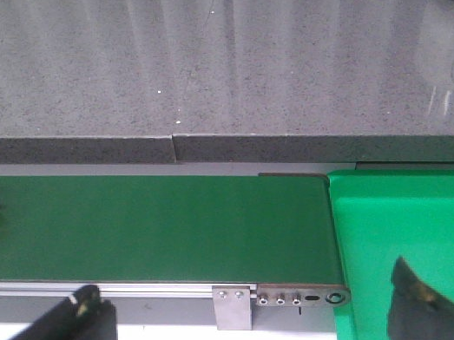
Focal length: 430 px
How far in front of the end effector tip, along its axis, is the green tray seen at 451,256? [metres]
0.325
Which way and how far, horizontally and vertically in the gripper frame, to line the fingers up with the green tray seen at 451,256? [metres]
right 0.228 / down 0.160
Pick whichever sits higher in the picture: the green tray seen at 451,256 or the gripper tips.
the green tray seen at 451,256
